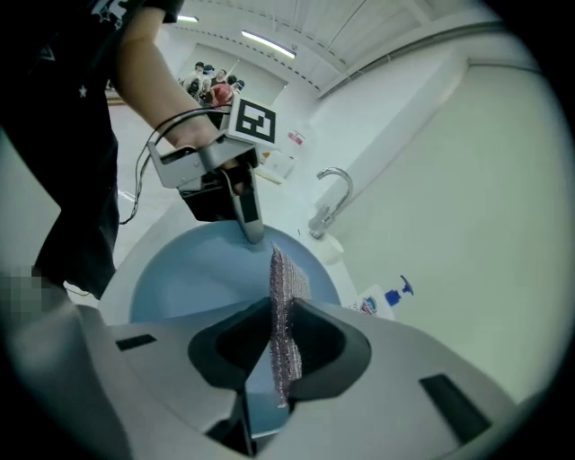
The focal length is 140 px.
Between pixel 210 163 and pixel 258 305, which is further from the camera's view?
pixel 210 163

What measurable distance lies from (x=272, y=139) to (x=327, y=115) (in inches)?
81.74

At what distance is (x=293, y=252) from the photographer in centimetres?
21.7

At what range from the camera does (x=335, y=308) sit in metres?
0.081

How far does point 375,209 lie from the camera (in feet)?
1.859

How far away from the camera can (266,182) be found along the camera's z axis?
742 millimetres

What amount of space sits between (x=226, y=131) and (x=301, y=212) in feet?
1.835

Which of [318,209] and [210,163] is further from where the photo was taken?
[318,209]

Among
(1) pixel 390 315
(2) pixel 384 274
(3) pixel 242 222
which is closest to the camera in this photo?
(3) pixel 242 222

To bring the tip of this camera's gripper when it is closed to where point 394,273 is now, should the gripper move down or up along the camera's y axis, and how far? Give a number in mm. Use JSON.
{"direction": "down", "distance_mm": 96}

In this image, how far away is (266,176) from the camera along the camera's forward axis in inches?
29.79

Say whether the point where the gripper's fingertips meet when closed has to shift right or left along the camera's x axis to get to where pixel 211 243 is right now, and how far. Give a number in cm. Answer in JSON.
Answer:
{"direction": "left", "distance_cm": 8.9}

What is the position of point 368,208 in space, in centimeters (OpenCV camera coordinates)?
(41.3, -10.7, 60.0)

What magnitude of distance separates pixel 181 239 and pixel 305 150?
1.622m

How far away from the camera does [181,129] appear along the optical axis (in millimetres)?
116

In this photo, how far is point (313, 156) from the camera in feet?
3.739

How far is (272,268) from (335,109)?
2.092 m

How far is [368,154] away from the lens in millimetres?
578

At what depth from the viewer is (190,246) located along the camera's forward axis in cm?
14.6

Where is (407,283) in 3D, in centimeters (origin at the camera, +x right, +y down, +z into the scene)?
(25.1, 10.8, 21.1)

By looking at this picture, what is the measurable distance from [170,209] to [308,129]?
1.620 meters

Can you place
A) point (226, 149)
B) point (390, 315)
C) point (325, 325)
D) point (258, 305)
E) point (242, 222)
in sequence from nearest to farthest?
1. point (325, 325)
2. point (258, 305)
3. point (226, 149)
4. point (242, 222)
5. point (390, 315)

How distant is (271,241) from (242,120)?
0.538ft

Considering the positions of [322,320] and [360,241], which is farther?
[360,241]

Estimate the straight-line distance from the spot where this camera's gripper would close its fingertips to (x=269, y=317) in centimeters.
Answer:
1.9

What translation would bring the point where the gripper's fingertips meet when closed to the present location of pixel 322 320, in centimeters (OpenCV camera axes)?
(2.9, -0.1, -3.8)

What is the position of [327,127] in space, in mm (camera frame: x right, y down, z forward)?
(469, -1136, 1240)
